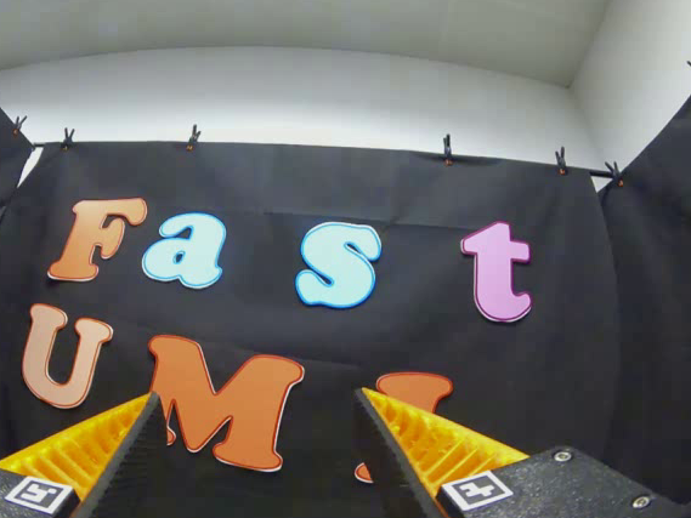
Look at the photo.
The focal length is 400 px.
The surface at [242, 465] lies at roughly 0.666 metres from the camera.
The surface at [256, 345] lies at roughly 0.794 metres from the camera.
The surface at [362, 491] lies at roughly 0.664 metres from the camera.
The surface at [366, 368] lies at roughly 0.781 metres from the camera.
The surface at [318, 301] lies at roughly 0.850 metres from the camera.
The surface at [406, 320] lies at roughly 0.831 metres from the camera.
